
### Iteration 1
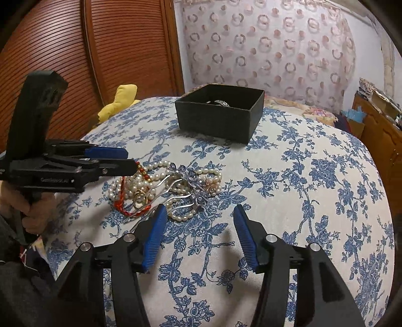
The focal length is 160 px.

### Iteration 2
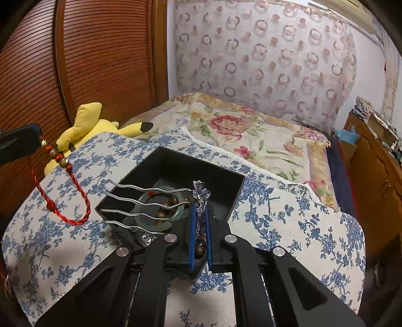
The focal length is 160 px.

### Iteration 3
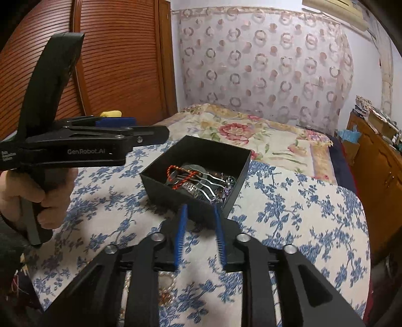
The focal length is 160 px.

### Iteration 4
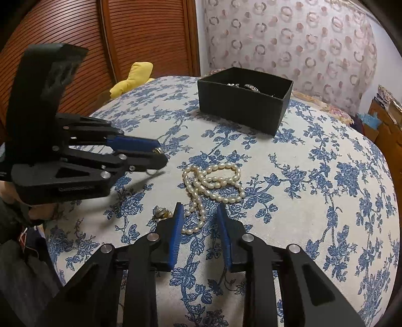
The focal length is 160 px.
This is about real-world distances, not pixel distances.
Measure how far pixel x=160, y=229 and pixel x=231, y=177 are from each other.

89 mm.

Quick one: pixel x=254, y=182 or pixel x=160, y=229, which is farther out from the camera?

Pixel x=254, y=182.

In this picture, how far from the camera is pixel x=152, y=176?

163 mm.

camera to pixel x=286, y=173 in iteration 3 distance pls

277 mm.

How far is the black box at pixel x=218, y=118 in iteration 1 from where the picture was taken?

220 mm.

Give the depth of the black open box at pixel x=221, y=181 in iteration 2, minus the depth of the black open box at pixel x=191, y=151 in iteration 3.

-105 mm.

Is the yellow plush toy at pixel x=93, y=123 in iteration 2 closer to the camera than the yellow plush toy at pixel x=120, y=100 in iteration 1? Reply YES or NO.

YES.

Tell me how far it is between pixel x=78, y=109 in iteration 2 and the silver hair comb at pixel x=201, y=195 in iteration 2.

605 mm.

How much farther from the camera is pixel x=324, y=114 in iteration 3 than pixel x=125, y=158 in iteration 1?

1189 mm.

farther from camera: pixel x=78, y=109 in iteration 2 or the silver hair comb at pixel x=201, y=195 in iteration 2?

Pixel x=78, y=109 in iteration 2.

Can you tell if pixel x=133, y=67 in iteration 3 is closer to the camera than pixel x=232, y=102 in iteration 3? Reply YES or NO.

YES.

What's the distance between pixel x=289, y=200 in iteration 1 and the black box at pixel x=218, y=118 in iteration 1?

149 mm.

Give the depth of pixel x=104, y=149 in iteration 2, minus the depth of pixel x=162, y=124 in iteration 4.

78 mm.

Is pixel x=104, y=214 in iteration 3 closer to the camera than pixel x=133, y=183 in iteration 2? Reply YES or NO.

NO.

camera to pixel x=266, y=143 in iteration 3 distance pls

928 mm.

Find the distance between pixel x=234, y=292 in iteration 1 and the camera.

93 mm.

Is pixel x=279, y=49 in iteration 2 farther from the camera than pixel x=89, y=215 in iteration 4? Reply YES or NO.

YES.

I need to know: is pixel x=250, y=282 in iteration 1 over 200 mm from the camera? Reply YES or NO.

NO.

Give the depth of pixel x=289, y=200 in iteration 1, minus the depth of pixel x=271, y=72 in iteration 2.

-1236 mm.

